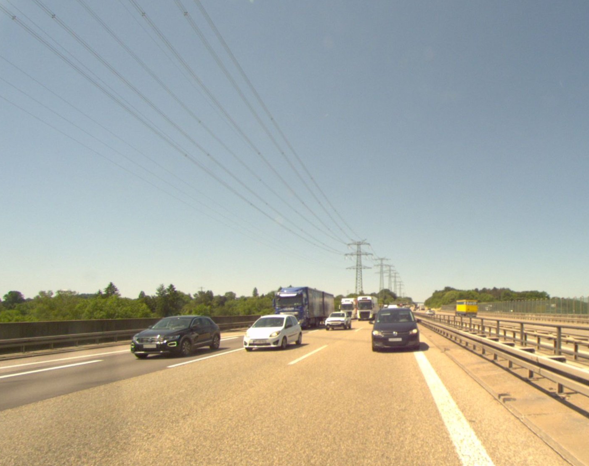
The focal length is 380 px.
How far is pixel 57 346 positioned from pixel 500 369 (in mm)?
21301

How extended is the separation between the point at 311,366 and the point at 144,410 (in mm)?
5256

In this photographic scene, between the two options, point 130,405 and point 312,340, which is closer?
point 130,405

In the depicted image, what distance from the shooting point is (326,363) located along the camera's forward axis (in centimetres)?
1168

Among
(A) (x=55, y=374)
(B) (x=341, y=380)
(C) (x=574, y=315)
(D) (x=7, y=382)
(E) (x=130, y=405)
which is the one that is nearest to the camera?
(E) (x=130, y=405)

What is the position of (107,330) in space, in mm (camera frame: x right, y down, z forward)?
(-10301, 5760, 24879)

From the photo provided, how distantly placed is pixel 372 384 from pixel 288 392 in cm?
180

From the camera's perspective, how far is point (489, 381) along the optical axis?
691cm

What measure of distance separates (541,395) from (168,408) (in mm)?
6644

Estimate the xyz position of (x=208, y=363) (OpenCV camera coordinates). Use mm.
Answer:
(-2819, 4420, 13662)

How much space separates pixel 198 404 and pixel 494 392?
555 cm

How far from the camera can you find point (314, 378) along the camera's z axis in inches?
364

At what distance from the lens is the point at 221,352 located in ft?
55.6

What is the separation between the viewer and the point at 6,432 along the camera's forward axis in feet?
21.7

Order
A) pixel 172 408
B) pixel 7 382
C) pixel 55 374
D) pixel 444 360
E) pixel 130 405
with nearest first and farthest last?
pixel 172 408
pixel 130 405
pixel 444 360
pixel 7 382
pixel 55 374

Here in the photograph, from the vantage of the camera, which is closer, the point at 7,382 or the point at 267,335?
the point at 7,382

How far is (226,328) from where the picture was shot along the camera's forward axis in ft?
128

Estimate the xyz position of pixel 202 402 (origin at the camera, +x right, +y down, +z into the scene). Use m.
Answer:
(-1.72, 3.23, 7.62)

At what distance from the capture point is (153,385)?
978 centimetres

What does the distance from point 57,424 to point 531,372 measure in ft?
25.2

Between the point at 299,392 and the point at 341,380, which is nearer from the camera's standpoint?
the point at 299,392

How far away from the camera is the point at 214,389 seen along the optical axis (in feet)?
29.1

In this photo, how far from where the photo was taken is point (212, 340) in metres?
17.3
